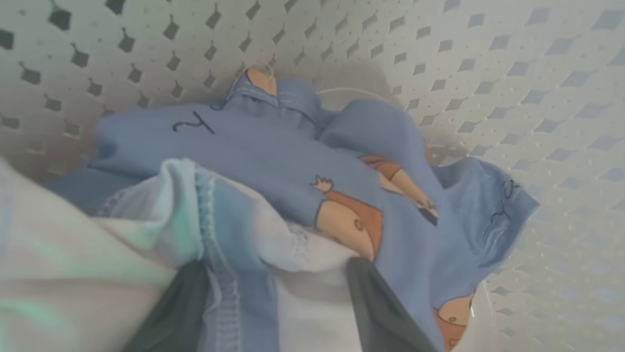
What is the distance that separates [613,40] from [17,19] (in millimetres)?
171

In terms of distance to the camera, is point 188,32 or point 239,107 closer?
point 188,32

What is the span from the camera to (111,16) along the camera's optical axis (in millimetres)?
98

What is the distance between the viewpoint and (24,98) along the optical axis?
0.102 m

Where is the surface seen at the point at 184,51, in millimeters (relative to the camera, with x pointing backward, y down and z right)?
(-126, -41, -43)

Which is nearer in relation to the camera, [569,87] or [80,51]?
[80,51]

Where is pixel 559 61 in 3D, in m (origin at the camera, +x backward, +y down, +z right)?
(-0.141, -0.041, 0.088)

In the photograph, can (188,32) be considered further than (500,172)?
No

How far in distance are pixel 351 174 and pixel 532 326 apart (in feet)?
0.443

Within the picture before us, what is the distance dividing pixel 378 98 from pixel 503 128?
59 mm

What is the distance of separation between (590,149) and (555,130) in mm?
15

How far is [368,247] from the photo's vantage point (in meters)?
0.113

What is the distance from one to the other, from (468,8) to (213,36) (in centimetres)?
9.2

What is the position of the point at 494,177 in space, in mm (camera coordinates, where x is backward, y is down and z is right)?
(-179, 1, 86)

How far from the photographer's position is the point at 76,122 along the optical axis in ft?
0.399

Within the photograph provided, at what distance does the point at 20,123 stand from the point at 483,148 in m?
0.186

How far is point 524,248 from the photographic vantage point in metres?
0.182

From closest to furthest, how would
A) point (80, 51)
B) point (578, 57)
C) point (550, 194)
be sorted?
point (80, 51)
point (578, 57)
point (550, 194)

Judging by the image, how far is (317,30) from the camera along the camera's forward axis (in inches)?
5.92

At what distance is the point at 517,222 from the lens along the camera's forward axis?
173 millimetres

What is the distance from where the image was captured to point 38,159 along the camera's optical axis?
122 millimetres

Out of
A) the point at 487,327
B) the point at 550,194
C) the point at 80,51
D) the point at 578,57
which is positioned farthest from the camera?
the point at 487,327

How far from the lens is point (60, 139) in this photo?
0.402 feet
